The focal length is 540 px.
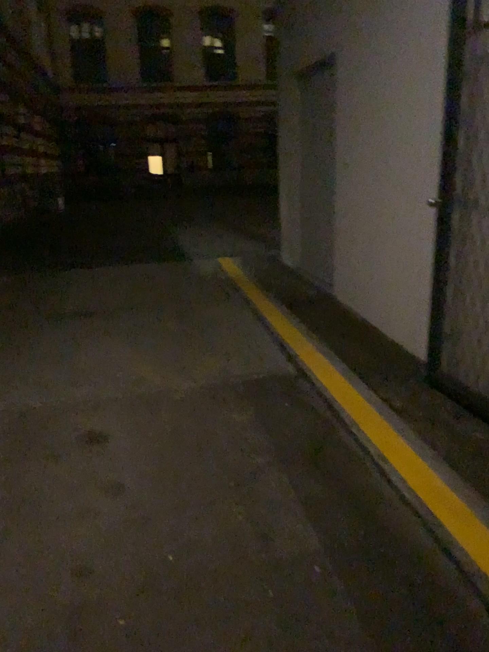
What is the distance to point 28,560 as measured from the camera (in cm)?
208

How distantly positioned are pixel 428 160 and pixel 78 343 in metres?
2.96

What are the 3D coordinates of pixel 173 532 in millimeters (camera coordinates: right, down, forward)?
(-288, 874, 2203)

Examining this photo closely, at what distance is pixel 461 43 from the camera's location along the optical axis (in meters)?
2.89

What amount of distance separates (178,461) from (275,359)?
1.42 meters

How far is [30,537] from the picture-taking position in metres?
2.21

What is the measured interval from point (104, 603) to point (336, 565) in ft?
2.75

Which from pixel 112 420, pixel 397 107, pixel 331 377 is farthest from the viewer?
pixel 397 107

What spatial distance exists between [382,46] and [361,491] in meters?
3.10

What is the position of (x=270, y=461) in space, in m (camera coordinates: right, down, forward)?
(0.13, 0.71, 2.69)

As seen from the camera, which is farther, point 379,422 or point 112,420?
point 112,420

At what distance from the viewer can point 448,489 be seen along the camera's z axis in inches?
91.5

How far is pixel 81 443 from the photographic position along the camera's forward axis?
292cm

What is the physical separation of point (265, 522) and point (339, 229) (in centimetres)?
329

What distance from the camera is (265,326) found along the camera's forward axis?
4.59 m

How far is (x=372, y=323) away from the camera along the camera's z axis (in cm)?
436

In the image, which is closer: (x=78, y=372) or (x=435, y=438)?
(x=435, y=438)

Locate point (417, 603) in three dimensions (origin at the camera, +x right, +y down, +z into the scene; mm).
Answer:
(587, 959, 1812)

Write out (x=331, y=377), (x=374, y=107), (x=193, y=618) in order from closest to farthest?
(x=193, y=618), (x=331, y=377), (x=374, y=107)

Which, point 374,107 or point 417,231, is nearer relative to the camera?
point 417,231

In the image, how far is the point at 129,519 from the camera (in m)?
2.29

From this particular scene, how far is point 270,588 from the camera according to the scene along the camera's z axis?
190cm

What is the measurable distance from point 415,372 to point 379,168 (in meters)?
1.58
